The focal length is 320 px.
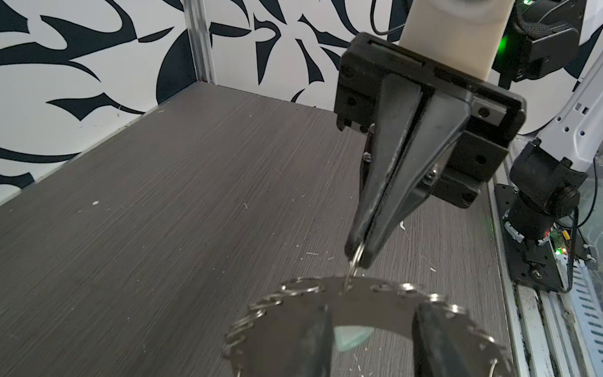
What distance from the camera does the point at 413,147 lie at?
130 mm

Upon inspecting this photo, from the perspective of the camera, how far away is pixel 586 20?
198 millimetres

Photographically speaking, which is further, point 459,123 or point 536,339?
point 536,339

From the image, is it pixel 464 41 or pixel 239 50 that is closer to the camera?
pixel 464 41

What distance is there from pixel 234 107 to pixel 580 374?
0.735 metres

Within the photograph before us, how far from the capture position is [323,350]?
8.5cm

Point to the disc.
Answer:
[376, 299]

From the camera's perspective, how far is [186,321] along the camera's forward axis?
40.9cm

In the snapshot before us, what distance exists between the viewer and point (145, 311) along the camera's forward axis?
1.382 feet

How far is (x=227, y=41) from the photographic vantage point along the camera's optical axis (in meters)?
0.831

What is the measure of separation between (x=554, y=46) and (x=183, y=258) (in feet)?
1.544

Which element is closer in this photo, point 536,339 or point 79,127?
point 536,339

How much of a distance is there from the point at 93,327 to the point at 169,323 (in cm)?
7.4

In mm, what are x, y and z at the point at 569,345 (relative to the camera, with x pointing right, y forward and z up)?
(323, 345, -179)

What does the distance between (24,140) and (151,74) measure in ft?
0.847

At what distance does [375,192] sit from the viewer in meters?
0.127

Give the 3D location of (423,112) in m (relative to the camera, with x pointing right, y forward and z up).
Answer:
(0.057, 0.135, 0.033)

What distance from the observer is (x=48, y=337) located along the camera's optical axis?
411 mm
